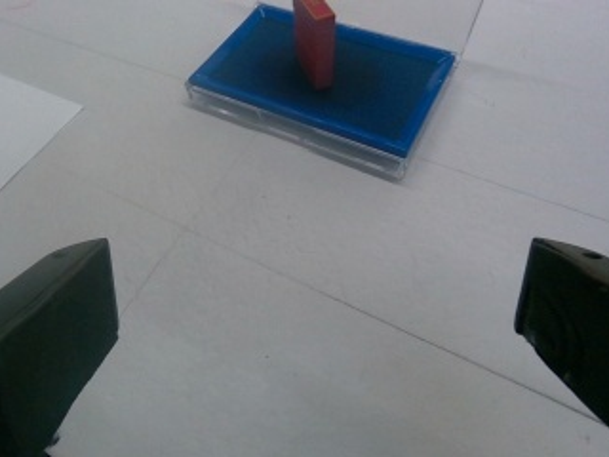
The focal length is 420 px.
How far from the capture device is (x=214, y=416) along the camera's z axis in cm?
16.1

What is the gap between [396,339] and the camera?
176mm

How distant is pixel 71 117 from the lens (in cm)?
24.8

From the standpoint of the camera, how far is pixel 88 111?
0.250m

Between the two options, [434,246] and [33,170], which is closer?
[434,246]

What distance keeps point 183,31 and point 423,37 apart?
166 mm

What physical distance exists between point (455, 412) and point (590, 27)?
26.6 cm

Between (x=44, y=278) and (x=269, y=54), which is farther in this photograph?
(x=269, y=54)

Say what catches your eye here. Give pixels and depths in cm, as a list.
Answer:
- stamp (314,40): 20.5 cm

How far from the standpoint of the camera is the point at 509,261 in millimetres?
194

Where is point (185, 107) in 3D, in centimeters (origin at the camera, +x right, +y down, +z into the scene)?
(-7.3, -7.5, 25.0)

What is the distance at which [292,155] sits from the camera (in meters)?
0.228

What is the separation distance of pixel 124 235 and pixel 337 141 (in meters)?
0.121

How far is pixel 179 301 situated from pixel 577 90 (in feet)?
0.828

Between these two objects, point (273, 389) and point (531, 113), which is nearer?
point (273, 389)

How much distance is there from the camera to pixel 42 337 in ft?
0.207

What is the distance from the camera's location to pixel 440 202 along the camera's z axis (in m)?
0.211

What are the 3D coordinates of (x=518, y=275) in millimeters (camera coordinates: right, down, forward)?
(95, 21, 190)
